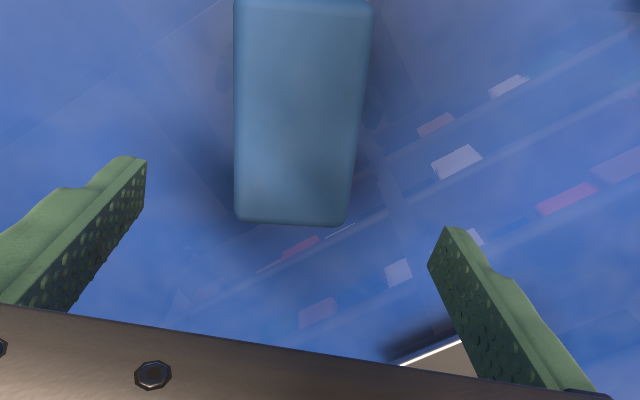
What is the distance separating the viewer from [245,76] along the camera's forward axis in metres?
0.189

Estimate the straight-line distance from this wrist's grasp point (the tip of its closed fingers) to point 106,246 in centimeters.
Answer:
6.5

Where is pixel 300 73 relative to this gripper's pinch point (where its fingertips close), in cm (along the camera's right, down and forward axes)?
(-0.1, -6.5, 3.7)

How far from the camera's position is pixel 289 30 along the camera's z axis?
18.1 centimetres

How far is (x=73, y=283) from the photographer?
9.8 cm

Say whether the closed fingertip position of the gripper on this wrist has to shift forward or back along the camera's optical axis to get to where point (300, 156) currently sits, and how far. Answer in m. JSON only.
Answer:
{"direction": "forward", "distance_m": 0.056}

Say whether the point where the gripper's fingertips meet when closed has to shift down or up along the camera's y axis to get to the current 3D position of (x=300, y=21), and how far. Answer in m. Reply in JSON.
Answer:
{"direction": "up", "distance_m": 0.085}

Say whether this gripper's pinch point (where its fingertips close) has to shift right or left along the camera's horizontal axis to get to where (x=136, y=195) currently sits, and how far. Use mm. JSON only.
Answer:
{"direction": "left", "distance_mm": 53}

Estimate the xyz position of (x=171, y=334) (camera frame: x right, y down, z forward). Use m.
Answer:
(-0.022, 0.020, 0.061)

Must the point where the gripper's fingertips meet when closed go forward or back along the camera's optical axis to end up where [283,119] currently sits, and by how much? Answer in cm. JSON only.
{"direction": "forward", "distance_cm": 4.7}

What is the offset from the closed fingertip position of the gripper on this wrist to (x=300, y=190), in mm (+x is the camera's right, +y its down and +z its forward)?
(-2, -11, 65)

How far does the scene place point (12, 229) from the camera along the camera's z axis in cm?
9.1

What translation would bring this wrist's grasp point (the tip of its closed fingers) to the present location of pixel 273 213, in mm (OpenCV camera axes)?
(-18, 1, 71)

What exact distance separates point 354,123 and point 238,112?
5.7 cm

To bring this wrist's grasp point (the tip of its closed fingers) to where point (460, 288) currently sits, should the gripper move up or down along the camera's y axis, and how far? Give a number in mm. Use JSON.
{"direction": "down", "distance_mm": 23}

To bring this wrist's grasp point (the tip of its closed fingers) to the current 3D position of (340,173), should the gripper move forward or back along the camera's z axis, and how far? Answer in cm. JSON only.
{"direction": "forward", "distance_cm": 6.1}

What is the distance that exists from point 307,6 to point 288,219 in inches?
4.24

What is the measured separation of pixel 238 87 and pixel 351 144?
6.2 centimetres

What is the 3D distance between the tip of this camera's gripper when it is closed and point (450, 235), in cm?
5.7

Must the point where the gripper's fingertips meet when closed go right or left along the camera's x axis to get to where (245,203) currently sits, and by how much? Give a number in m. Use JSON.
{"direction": "left", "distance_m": 0.032}
